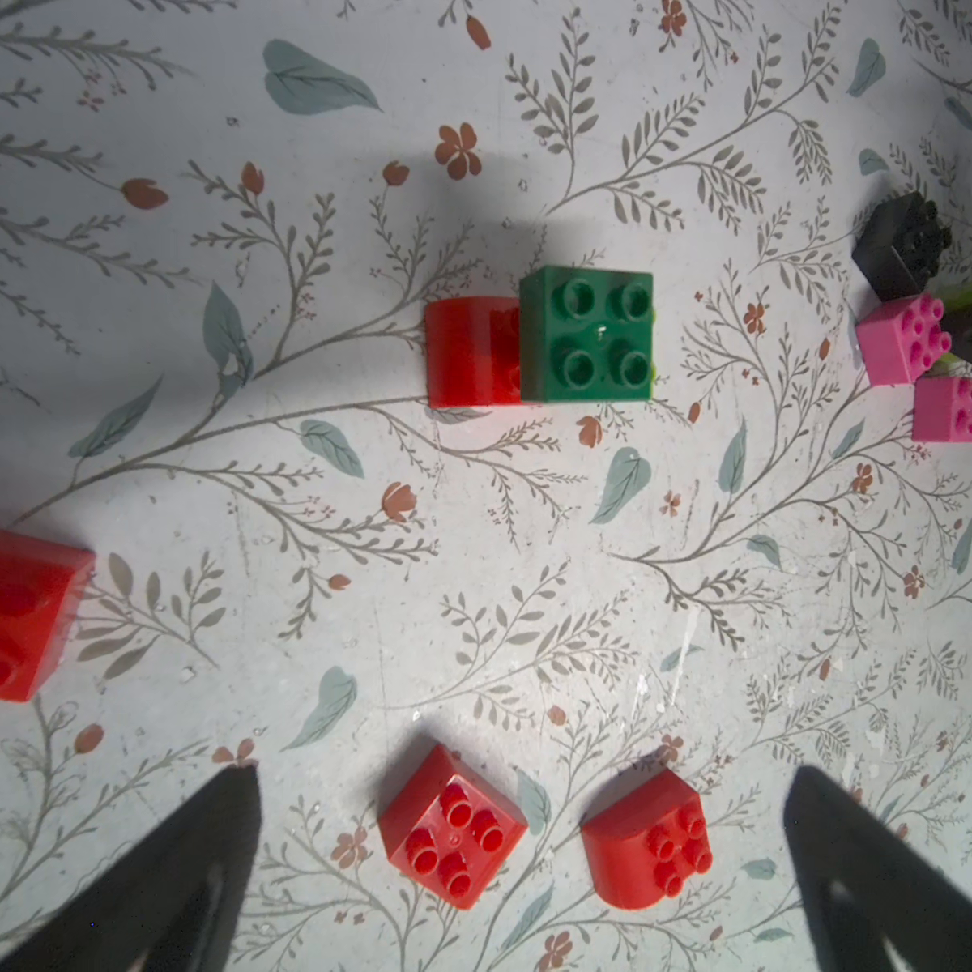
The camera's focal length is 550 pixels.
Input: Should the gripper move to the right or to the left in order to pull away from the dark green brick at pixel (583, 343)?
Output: left
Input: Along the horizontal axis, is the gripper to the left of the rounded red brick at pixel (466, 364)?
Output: no
